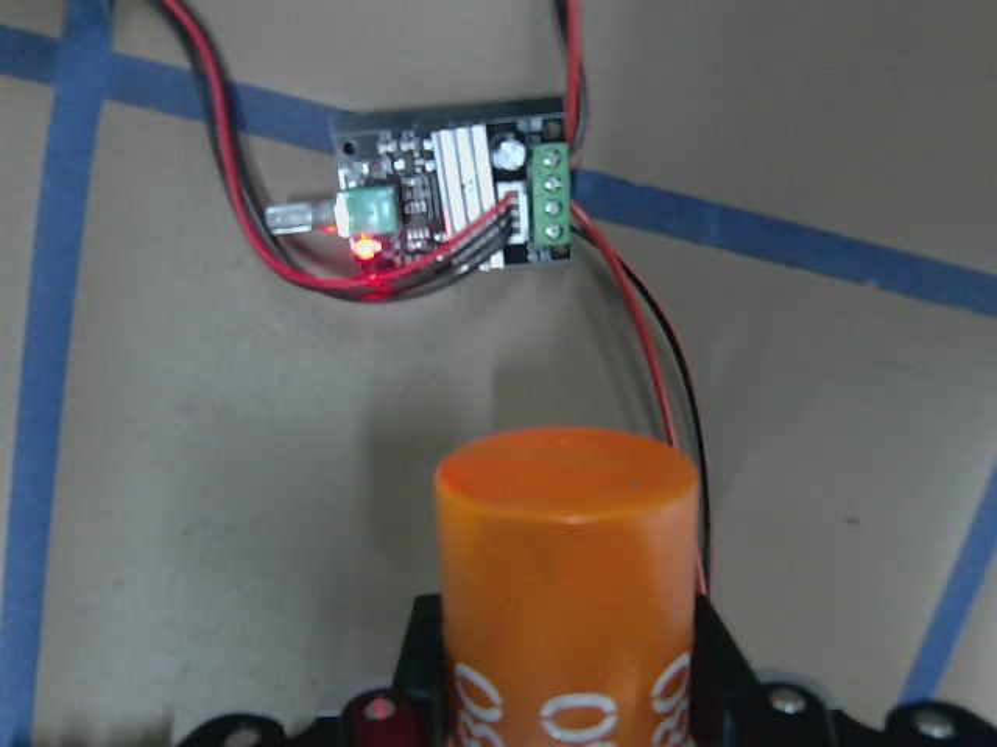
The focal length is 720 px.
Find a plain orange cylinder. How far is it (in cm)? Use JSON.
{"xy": [569, 522], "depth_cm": 11.5}
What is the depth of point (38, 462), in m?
0.177
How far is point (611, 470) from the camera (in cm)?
13.2
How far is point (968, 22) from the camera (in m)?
0.167
